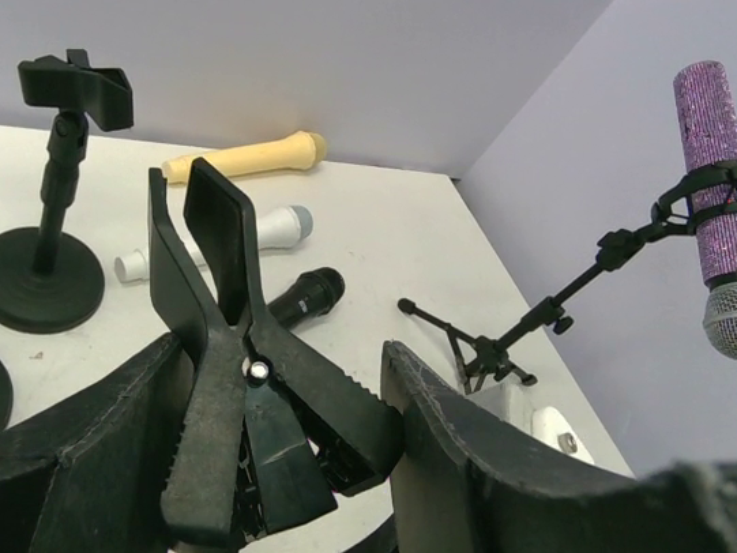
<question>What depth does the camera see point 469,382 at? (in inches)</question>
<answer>27.0 inches.</answer>
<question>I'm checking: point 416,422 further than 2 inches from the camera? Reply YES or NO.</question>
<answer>YES.</answer>
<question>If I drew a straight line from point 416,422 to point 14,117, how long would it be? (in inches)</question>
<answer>26.0 inches.</answer>
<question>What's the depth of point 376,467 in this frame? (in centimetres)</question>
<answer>11.1 centimetres.</answer>
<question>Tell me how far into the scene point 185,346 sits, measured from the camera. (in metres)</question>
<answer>0.130 metres.</answer>
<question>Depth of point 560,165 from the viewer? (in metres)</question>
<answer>0.892 metres.</answer>
